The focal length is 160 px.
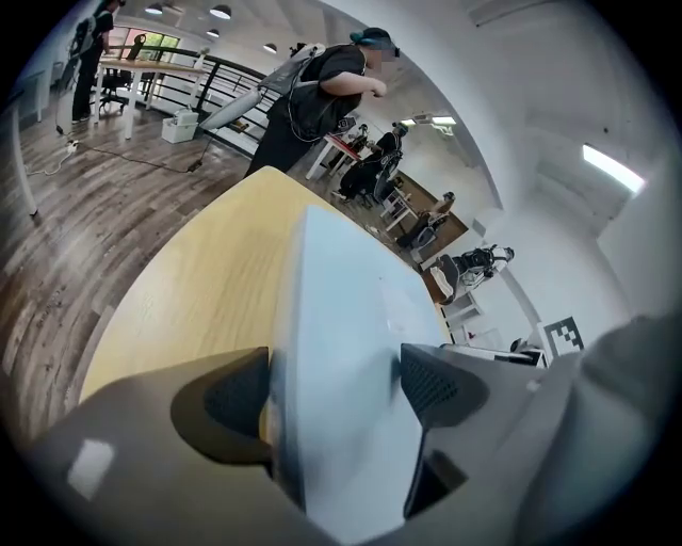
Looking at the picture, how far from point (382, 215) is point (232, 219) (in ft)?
14.703

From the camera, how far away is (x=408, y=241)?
3376 millimetres

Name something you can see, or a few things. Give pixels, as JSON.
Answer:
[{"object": "folder", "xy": [341, 353]}]

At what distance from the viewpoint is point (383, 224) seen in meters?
3.757

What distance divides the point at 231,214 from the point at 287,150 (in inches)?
37.35

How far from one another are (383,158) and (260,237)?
2666 mm

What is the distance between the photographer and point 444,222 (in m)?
2.937

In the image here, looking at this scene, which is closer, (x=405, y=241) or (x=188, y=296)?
(x=188, y=296)

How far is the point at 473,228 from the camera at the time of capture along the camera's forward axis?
2.680 metres

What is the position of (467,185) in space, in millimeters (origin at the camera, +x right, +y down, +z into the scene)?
(3357, -2207, 3181)

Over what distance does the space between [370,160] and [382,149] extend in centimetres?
24.8

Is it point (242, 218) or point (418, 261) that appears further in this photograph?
point (418, 261)

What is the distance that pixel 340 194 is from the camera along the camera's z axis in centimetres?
277.5

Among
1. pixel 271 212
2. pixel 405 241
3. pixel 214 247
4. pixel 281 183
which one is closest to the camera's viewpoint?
pixel 214 247

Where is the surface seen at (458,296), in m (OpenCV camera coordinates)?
(1.894, 0.414, 2.136)

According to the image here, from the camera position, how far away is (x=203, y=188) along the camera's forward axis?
1012 mm

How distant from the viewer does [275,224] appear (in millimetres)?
203

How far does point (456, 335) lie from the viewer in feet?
7.412
